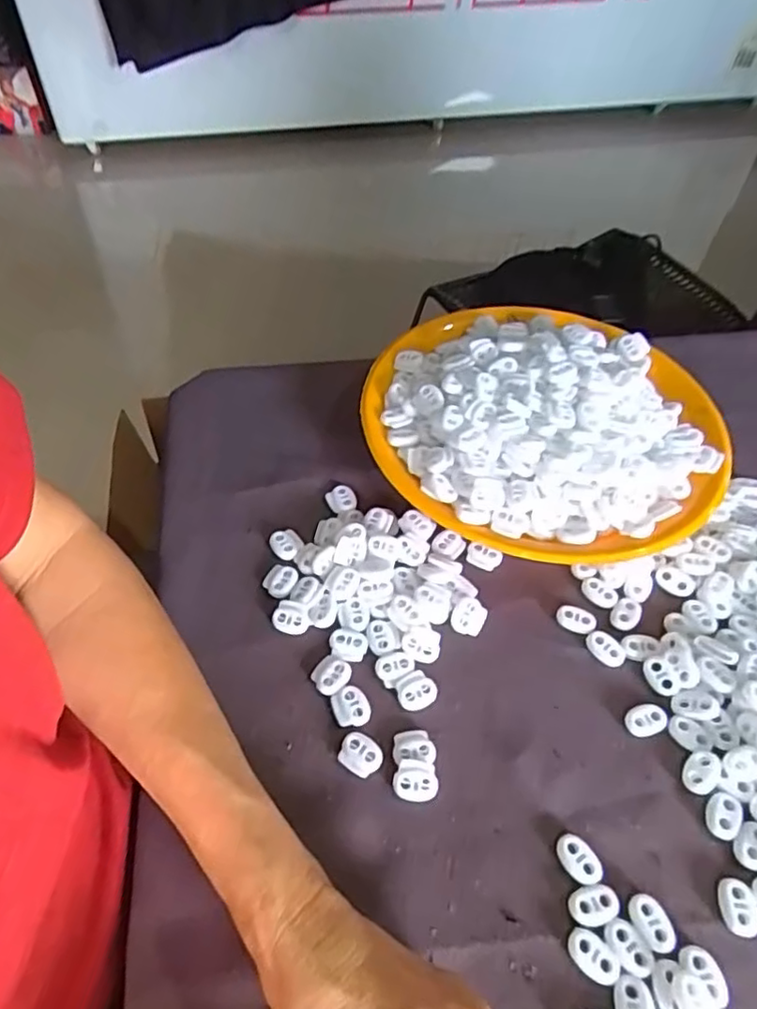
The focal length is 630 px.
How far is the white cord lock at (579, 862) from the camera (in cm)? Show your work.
Endpoints: (559, 836), (597, 884)
Actual size ≈ 2.9 cm
Apparent size = √((597 − 559)² + (884 − 836)²) = 61 px
Distance from the camera = focal length × actual size / apparent size = 630 × 2.9 / 61 = 30.0 cm
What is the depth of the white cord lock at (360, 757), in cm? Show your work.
Endpoints: (341, 742), (380, 767)
Actual size ≈ 2.5 cm
Apparent size = √((380 − 341)² + (767 − 742)²) = 46 px
Distance from the camera = focal length × actual size / apparent size = 630 × 2.5 / 46 = 34.2 cm
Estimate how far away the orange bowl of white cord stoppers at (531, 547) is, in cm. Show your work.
Endpoints: (367, 377), (725, 496)
Actual size ≈ 26.3 cm
Apparent size = √((725 − 367)² + (496 − 377)²) = 377 px
Distance from the camera = focal length × actual size / apparent size = 630 × 26.3 / 377 = 43.9 cm
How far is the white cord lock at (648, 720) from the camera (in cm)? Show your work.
Endpoints: (623, 720), (668, 720)
Actual size ≈ 2.4 cm
Apparent size = 668 − 623 = 45 px
Distance from the camera = focal length × actual size / apparent size = 630 × 2.4 / 45 = 33.6 cm
